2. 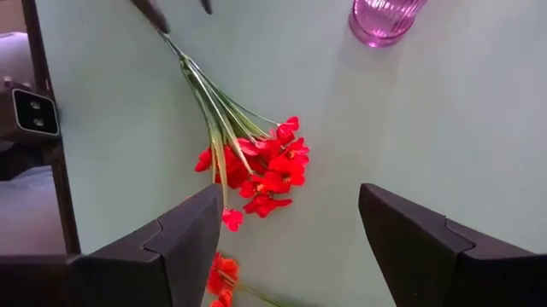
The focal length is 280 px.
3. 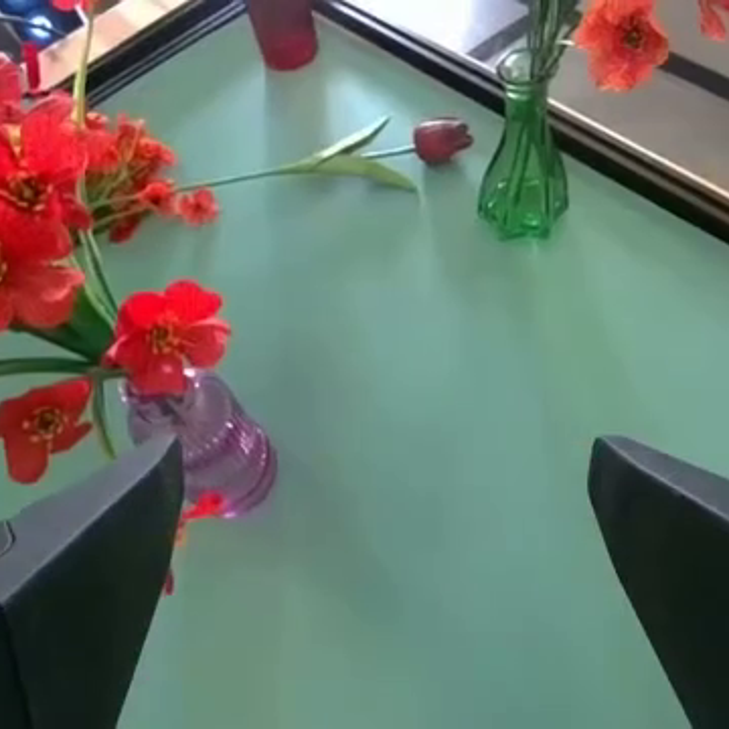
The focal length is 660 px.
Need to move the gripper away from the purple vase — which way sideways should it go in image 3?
right

